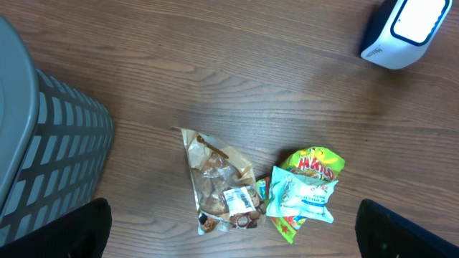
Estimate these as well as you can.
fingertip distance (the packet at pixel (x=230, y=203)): 0.309 m.
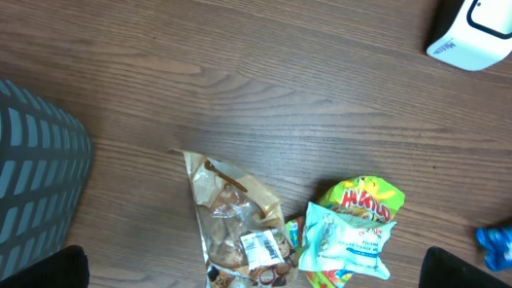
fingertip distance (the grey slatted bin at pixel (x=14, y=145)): 0.185 m.
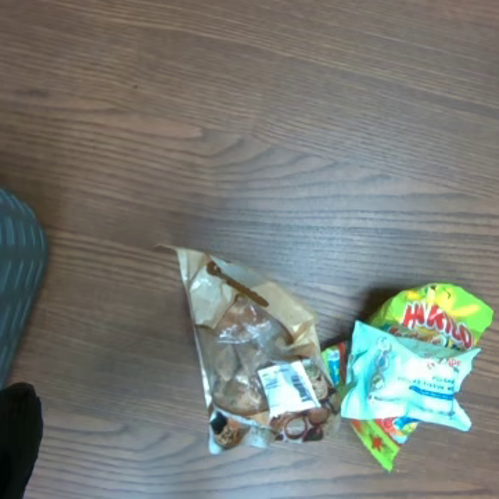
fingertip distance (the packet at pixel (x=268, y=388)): 0.308 m.
